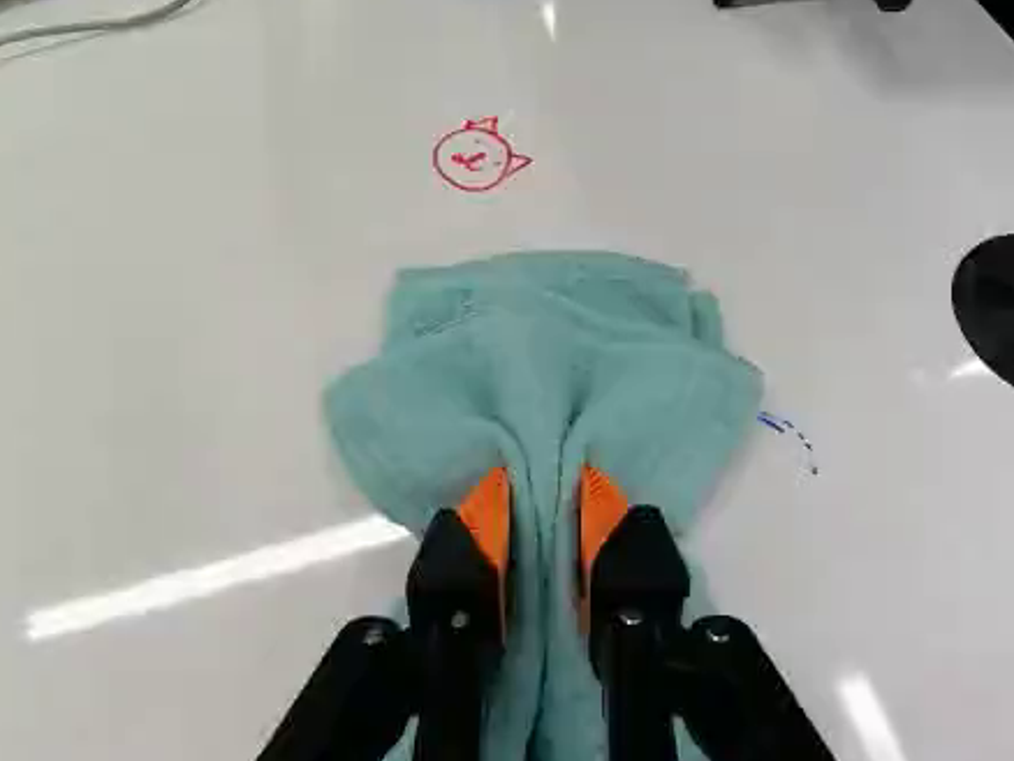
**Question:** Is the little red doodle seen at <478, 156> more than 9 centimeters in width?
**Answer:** nope

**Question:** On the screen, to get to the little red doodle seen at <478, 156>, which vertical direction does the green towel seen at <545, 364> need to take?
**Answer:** up

